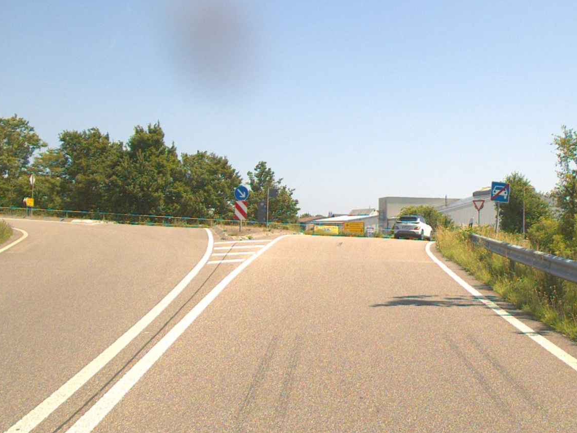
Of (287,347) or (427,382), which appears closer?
(427,382)

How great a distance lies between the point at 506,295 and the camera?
43.8 ft

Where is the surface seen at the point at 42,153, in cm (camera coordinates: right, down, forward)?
(-2184, -535, 7546)

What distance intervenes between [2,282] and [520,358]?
10889mm

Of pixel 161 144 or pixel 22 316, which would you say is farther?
pixel 161 144

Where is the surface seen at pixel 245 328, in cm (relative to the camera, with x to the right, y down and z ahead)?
(-51, 128, 994)

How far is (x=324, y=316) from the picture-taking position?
11034 mm

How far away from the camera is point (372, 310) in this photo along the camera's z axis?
11565 mm

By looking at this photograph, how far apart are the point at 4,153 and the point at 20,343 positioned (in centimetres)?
7027

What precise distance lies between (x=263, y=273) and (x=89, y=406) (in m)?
11.0

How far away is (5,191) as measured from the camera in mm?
72614

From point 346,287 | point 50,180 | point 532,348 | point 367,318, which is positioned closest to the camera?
point 532,348

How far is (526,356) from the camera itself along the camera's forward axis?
8.08 m

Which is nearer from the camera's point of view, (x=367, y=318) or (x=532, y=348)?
(x=532, y=348)

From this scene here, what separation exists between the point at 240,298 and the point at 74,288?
3324 millimetres

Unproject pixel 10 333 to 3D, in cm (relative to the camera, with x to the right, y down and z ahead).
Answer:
(-315, 127, 972)

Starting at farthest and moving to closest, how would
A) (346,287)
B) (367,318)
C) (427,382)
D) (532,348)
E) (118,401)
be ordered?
(346,287) → (367,318) → (532,348) → (427,382) → (118,401)

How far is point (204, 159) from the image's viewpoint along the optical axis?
7718 centimetres

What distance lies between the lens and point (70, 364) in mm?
7911

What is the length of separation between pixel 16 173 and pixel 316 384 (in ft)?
237

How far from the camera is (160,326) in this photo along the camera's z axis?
33.3ft

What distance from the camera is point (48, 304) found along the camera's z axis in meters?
12.3

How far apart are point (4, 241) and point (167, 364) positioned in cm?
2292
